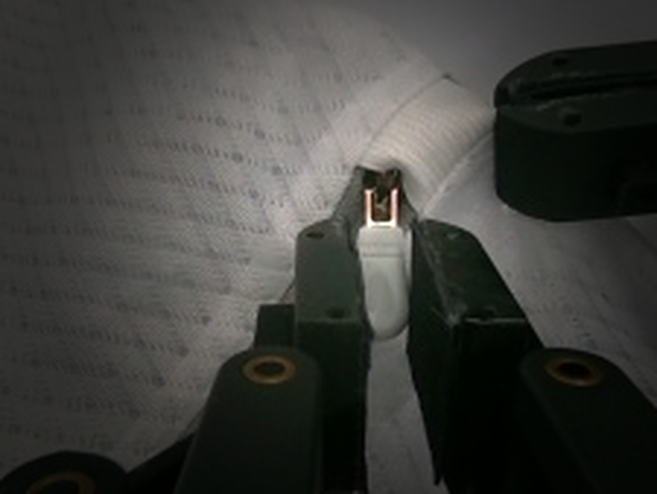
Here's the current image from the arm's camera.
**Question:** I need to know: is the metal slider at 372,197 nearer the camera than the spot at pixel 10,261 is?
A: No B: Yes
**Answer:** B

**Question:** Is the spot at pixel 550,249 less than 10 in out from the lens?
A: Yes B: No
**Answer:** A

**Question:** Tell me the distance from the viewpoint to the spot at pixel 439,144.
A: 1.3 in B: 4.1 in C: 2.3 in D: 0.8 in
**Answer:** B

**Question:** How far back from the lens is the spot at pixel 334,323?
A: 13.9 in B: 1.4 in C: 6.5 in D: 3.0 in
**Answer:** D

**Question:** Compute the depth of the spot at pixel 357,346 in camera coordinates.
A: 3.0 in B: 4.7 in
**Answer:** A

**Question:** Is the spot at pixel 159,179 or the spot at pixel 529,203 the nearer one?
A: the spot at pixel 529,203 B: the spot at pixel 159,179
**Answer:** A

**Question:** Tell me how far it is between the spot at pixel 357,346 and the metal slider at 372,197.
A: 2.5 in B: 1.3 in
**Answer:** B

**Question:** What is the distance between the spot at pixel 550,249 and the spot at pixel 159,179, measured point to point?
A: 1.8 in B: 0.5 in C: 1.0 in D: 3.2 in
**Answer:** D

